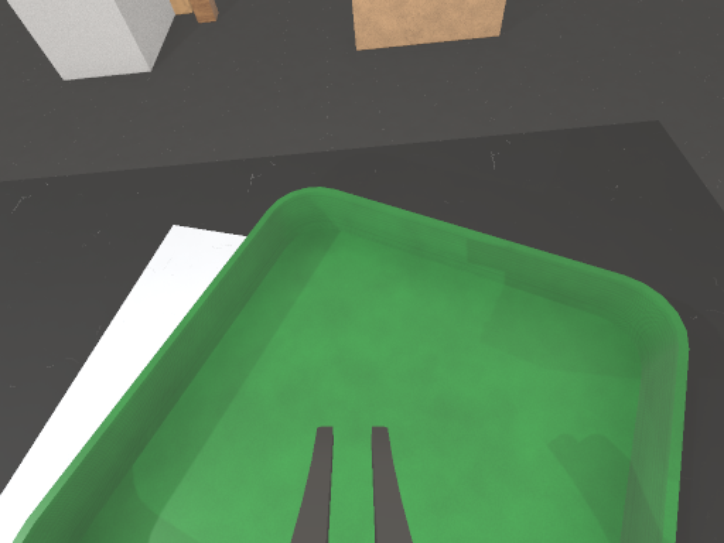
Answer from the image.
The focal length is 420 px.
1. Quick check: fingertips to the tray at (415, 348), along the approach axis, how far, in centimetres? Return JSON.
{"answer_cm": 10.3}
2. Quick check: fingertips to the surface at (262, 505), along the approach axis, how far, in centimetres? Return JSON.
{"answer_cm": 3.5}
3. Quick check: fingertips to the surface at (103, 352), along the approach axis, how far, in centimetres? Return JSON.
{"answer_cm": 11.9}
